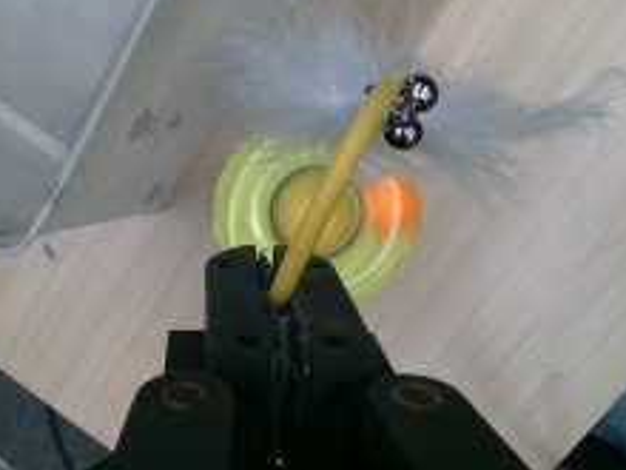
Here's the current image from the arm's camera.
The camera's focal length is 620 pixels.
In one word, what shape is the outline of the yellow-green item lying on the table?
Round

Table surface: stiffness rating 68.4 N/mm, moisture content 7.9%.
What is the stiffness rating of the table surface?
The table surface has a stiffness rating of 68.4 N/mm.

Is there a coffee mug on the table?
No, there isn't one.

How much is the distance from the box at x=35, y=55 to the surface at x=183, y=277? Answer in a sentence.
The direct distance between the box at x=35, y=55 and the surface at x=183, y=277 works out to 19.5 centimeters.

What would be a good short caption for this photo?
Robot gripper holding a yellow stick

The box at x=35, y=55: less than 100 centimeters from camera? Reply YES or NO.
YES

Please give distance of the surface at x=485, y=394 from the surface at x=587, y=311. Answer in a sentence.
distance from the surface at x=485, y=394 to the surface at x=587, y=311 is roughly 8.3 centimeters

